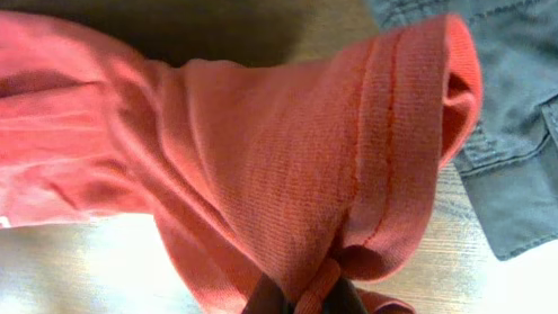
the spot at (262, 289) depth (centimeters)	7.5
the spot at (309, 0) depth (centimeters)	18.4
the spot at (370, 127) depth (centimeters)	7.4
